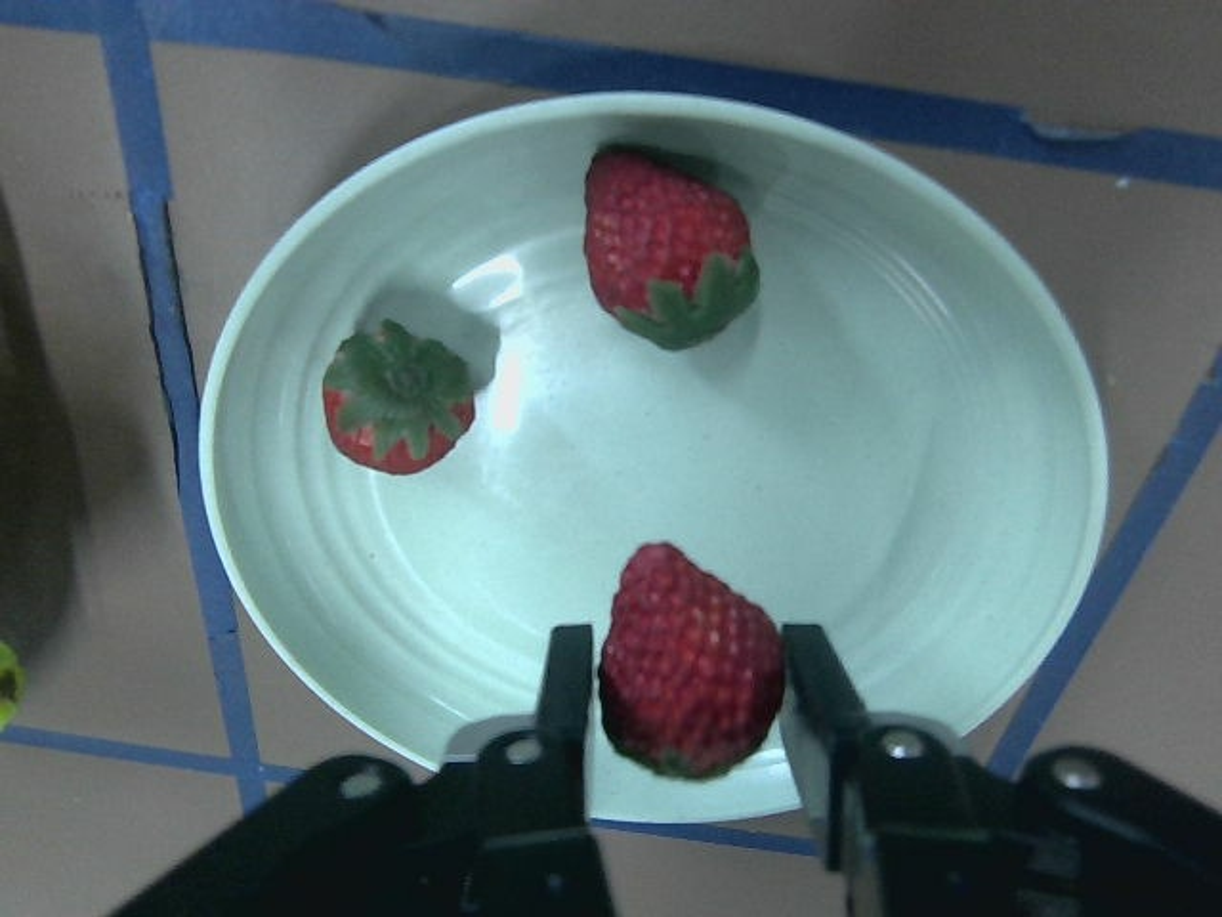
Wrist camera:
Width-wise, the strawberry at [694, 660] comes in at three centimetres.
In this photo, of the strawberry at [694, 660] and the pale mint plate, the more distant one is the pale mint plate.
